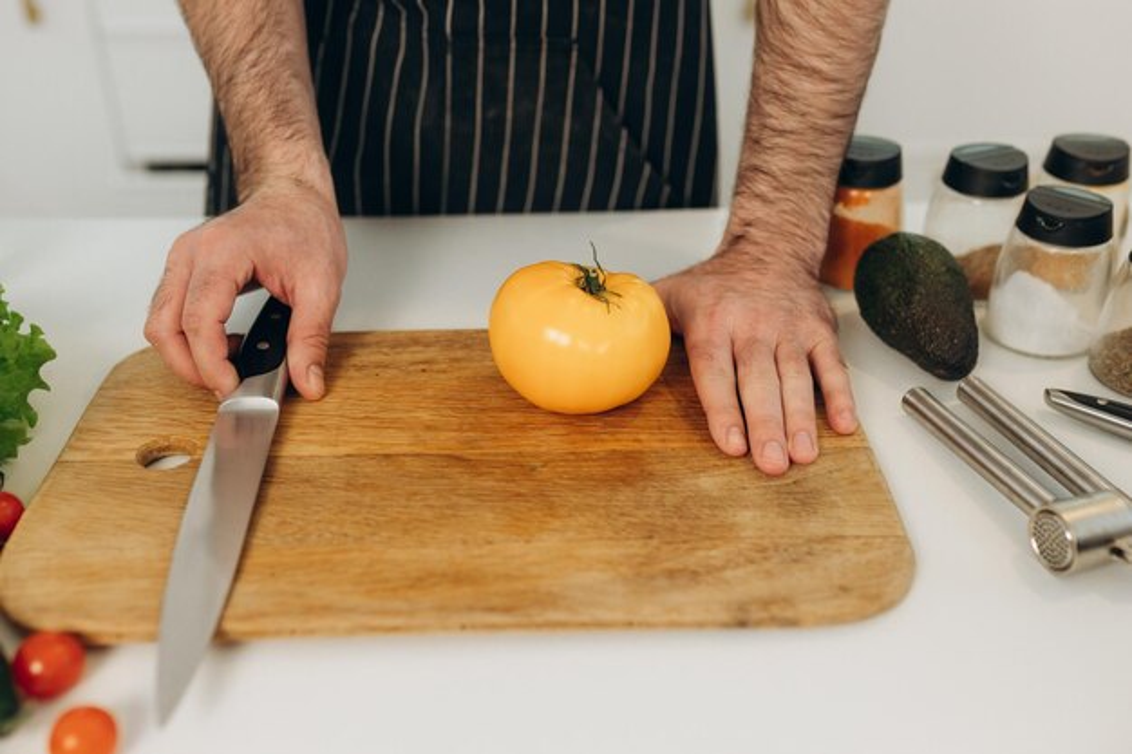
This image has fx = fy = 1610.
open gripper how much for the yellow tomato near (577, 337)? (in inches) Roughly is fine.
about 4 inches
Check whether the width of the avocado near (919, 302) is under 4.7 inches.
yes
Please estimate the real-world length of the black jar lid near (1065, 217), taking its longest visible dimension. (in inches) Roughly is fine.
about 2 inches
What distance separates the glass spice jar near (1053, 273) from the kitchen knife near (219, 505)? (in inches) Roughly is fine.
about 20 inches
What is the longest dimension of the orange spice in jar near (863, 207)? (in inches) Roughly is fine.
about 4 inches
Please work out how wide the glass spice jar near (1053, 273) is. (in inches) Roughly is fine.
about 3 inches
